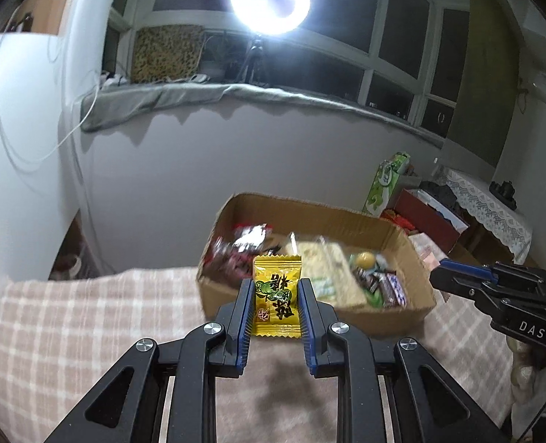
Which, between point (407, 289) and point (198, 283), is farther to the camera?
point (407, 289)

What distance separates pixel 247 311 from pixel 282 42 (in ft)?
4.851

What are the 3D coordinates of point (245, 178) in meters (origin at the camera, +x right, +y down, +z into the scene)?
(-0.083, -0.132, 0.679)

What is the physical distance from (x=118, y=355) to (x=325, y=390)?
20.5 cm

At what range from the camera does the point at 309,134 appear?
0.669 metres

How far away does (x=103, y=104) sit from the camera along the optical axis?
39.5 centimetres

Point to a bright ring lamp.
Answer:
(269, 1)

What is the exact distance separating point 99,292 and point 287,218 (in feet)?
0.904

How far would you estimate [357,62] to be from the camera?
1.241 metres

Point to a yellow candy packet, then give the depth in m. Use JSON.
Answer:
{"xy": [276, 298], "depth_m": 0.115}

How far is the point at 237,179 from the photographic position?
67.1cm

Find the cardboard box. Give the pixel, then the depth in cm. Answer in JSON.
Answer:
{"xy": [302, 213], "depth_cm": 32.6}

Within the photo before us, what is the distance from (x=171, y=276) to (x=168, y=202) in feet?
1.436

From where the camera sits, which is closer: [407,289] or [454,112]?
[407,289]

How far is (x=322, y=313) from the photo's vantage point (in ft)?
0.290

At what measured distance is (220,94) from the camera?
504mm

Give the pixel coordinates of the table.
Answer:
(78,324)

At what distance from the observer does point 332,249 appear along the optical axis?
0.282 meters

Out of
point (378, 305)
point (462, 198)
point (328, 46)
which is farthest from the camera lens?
point (328, 46)

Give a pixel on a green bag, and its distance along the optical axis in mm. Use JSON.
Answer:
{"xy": [386, 181], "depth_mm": 833}

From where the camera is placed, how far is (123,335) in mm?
174

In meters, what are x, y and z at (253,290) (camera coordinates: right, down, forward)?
(-0.010, 0.035, 0.112)
